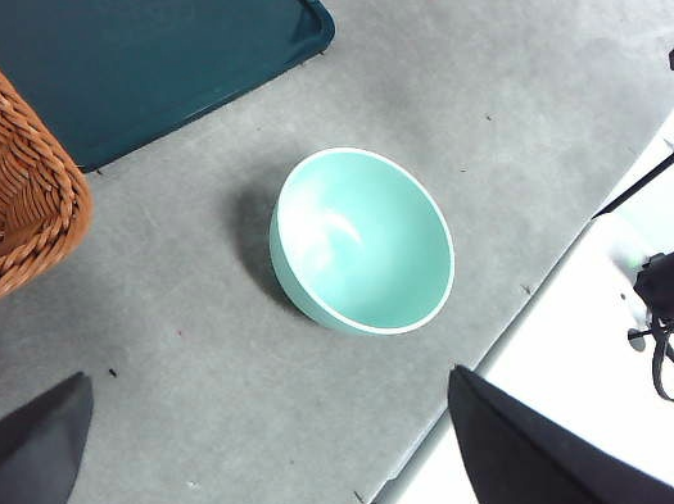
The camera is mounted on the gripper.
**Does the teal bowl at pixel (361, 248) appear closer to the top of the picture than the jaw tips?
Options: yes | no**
yes

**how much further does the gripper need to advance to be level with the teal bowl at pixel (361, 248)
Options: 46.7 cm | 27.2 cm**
27.2 cm

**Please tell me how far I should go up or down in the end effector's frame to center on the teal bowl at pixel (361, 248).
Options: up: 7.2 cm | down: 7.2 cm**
down: 7.2 cm

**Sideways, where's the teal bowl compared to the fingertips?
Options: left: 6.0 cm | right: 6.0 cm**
right: 6.0 cm

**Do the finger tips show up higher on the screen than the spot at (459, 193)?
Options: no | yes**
no

